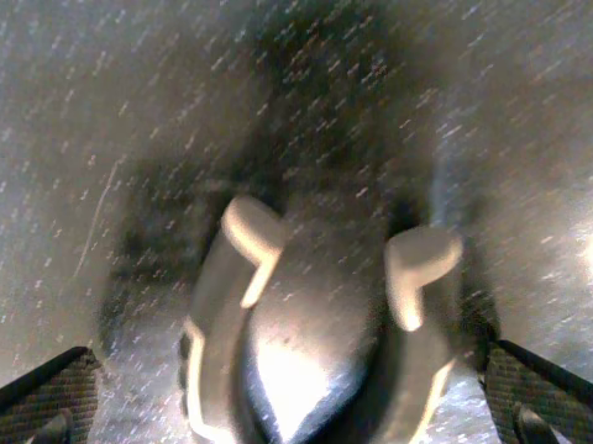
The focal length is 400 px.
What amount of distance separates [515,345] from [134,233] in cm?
9.0

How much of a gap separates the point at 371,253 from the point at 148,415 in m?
0.076

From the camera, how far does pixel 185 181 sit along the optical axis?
0.271 feet

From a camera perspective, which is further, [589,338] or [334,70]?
[589,338]

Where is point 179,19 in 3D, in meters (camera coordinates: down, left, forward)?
(-0.036, 0.021, 0.071)

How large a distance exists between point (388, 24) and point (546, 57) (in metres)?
0.030

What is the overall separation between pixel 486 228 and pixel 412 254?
19mm

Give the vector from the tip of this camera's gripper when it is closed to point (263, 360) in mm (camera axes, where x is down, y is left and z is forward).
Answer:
(-1, 5, 5)

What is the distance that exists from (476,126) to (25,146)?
0.297 ft

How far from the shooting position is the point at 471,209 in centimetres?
8.7

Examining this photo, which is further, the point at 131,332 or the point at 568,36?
the point at 131,332

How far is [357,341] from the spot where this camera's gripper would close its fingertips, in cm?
2.0

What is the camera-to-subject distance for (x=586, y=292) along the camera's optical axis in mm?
95

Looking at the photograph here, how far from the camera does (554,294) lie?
0.095m

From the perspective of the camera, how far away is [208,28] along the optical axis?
7.2cm

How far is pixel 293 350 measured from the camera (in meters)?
0.100

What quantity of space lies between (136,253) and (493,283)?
0.269ft

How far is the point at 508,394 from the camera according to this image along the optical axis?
87 mm

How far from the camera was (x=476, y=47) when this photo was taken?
0.242 feet

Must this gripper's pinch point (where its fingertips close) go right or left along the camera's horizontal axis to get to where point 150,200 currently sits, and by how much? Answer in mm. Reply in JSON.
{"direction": "left", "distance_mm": 28}

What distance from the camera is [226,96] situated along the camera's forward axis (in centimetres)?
7.6

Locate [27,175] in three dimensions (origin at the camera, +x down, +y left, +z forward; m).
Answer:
(-0.010, 0.057, 0.081)

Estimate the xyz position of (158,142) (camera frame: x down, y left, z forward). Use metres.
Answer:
(-0.016, 0.028, 0.079)
